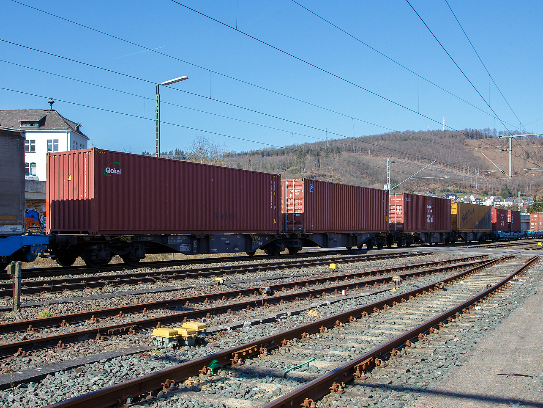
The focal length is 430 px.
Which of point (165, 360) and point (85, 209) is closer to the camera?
point (165, 360)

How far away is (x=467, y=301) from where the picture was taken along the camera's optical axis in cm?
847

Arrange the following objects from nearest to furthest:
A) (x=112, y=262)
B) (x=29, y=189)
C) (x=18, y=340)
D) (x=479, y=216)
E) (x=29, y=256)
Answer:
(x=18, y=340), (x=29, y=256), (x=112, y=262), (x=29, y=189), (x=479, y=216)

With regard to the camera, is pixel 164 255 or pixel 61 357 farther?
pixel 164 255

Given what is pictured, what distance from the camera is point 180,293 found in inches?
373

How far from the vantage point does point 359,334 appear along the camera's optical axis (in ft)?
20.6

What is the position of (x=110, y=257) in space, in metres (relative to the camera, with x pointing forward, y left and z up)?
(14.08, 5.34, -1.78)

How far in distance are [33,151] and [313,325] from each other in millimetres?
54449

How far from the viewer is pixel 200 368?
446 cm

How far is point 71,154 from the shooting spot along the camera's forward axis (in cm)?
1400

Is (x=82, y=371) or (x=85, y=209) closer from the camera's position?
(x=82, y=371)

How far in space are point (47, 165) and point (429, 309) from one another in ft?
41.7

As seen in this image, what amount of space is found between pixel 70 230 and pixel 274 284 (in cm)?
698

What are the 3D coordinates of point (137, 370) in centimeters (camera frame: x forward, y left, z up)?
(454, 142, -177)

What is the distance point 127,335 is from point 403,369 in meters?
3.72

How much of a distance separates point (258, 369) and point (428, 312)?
4.50m

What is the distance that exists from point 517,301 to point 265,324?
19.7ft

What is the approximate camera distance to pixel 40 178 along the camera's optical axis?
158ft

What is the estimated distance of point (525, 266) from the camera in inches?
651

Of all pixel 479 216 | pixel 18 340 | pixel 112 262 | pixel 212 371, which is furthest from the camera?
pixel 479 216

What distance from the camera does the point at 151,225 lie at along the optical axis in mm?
14641

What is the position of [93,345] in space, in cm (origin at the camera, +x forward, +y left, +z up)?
(555, 232, -184)

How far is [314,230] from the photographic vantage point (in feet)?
72.4
